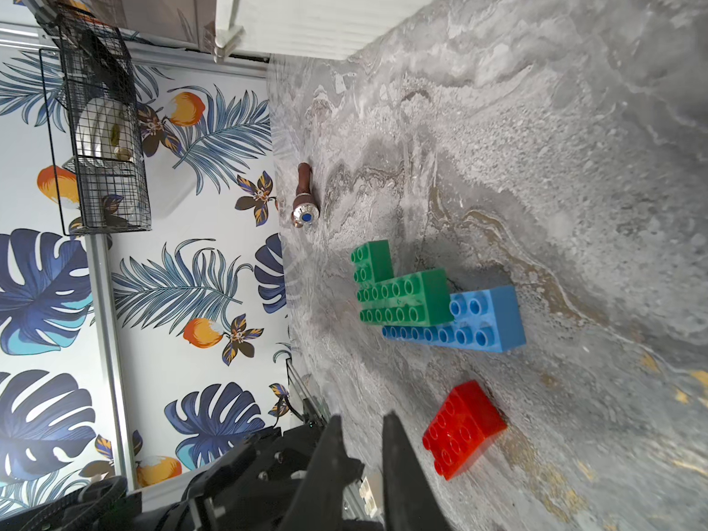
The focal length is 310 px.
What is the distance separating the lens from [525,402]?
0.554 feet

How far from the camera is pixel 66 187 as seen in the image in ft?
2.23

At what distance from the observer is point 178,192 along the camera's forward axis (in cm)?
76.8

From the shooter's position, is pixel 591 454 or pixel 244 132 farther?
pixel 244 132

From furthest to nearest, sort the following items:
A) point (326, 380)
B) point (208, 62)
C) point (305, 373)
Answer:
point (208, 62) → point (305, 373) → point (326, 380)

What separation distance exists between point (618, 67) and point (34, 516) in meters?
0.36

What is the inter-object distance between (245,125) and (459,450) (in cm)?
84.6

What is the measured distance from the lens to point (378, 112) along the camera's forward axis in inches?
11.03

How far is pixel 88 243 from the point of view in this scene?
0.69m

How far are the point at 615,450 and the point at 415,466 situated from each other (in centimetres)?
12.0

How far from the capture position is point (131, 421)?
751 mm

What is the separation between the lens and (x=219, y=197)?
80.0 cm

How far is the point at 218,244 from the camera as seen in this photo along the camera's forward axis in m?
0.80

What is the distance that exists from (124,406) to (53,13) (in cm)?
75.8

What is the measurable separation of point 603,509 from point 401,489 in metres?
0.14

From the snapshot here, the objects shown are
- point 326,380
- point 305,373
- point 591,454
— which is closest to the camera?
point 591,454

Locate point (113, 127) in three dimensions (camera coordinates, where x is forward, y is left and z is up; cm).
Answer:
(62.2, 47.7, 25.6)

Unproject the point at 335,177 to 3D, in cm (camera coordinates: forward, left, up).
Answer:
(38.9, 2.3, 10.4)

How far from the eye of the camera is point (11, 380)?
2.172 feet

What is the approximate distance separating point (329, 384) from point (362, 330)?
18.7 cm

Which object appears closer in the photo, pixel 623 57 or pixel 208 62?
pixel 623 57

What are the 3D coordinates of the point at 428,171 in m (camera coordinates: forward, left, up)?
(0.225, -0.056, 0.066)

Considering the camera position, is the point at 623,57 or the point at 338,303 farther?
the point at 338,303
